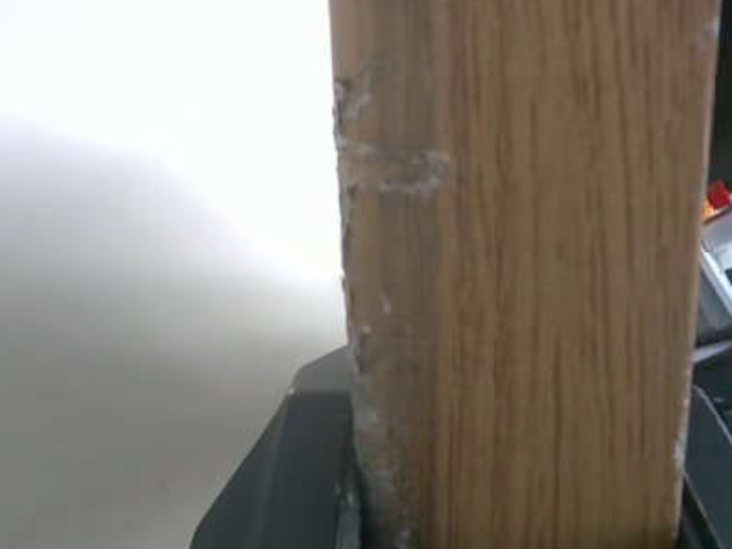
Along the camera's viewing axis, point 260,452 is 7 centimetres out.
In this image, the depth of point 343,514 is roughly 6 centimetres.
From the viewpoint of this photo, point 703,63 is 6 centimetres away.
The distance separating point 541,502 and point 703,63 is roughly 4 centimetres.
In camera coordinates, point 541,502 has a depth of 6 centimetres.
